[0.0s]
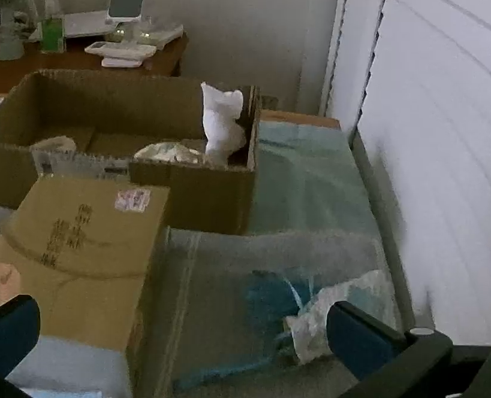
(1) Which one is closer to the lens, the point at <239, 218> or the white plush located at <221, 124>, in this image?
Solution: point at <239, 218>
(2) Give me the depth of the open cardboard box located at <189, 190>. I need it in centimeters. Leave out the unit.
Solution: 32.0
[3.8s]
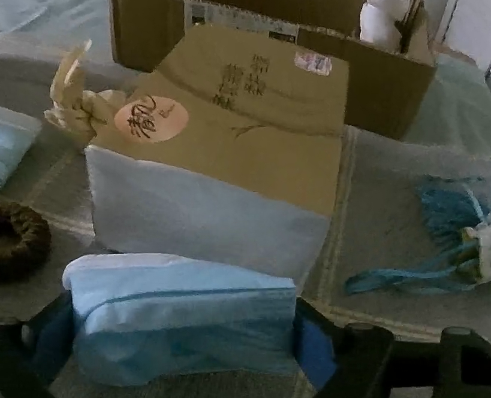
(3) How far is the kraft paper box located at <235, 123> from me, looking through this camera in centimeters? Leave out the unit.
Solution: 17.9
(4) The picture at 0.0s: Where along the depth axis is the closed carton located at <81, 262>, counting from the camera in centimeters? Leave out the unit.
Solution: 22.5
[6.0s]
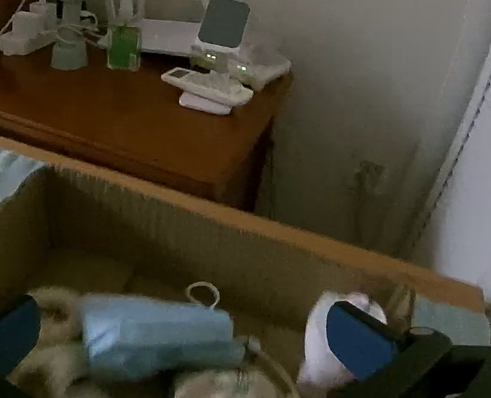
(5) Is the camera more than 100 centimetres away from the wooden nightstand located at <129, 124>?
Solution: No.
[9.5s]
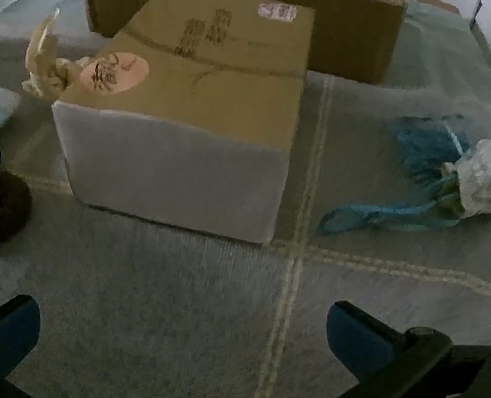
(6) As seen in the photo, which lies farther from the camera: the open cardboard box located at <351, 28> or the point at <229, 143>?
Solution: open cardboard box located at <351, 28>
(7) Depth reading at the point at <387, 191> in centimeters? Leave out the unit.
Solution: 22.5
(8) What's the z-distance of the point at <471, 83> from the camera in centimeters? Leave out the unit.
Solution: 30.9
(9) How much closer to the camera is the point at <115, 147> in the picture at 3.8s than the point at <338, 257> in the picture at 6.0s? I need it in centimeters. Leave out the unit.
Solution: 17.8
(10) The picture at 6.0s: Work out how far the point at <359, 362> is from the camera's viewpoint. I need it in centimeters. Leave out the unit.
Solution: 11.4
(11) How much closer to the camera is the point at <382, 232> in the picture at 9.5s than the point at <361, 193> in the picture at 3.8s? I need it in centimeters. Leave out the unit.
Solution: 4.4
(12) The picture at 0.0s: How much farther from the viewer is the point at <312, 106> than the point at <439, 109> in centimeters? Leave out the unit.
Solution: 75.3
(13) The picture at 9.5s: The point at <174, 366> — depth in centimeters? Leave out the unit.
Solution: 15.6
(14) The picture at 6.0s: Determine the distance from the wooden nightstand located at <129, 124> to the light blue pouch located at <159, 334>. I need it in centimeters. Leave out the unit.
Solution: 39.4
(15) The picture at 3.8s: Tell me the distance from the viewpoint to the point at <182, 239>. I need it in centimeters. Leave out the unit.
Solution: 17.8
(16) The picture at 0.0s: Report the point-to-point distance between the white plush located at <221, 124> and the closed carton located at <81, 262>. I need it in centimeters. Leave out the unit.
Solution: 20.3
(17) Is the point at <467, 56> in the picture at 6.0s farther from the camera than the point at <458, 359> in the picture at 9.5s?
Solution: Yes.
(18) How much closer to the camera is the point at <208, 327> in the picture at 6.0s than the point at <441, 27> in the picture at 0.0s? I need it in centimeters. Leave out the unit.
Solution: 8.6
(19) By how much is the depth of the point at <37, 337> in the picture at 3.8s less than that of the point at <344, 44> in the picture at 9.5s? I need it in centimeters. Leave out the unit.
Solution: 18.4
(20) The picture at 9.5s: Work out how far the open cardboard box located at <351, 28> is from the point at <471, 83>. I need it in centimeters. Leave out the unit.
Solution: 11.8
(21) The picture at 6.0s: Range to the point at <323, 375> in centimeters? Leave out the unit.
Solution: 22.0
